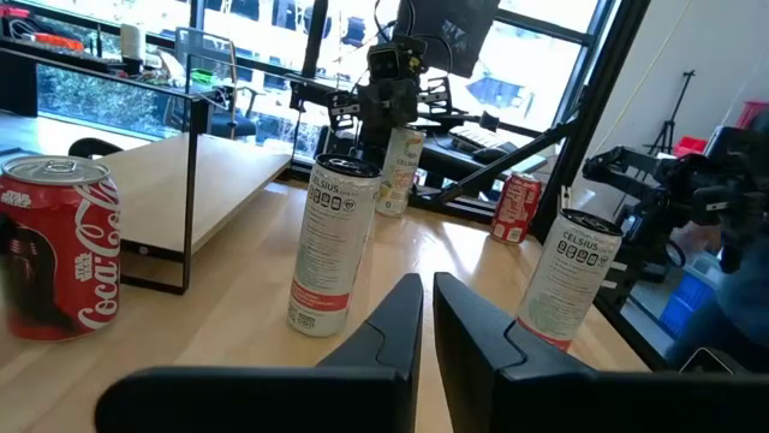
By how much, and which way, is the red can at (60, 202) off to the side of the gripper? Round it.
Left: 21 cm
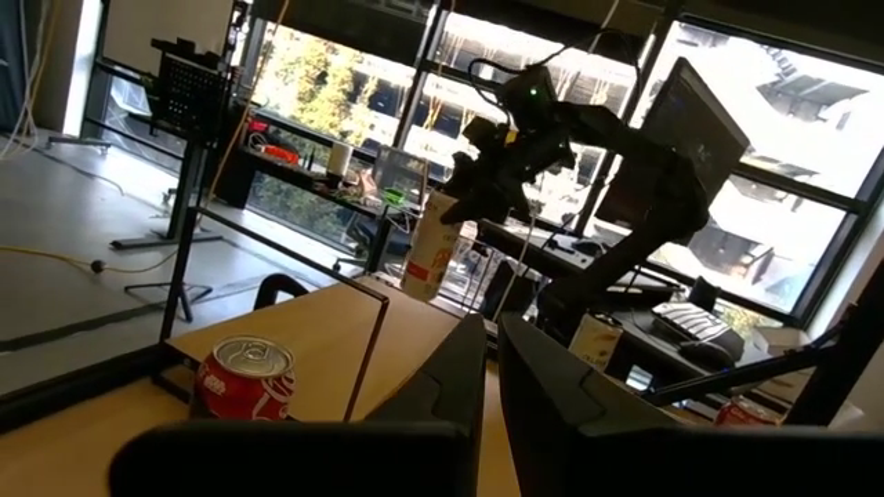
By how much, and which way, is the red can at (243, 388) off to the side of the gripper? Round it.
Left: 14 cm
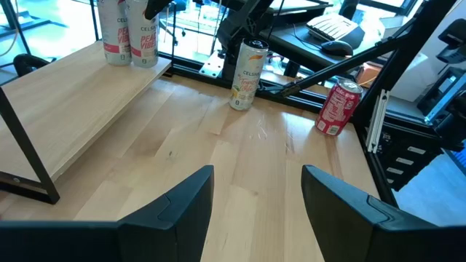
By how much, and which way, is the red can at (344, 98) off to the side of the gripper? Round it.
Right: 21 cm
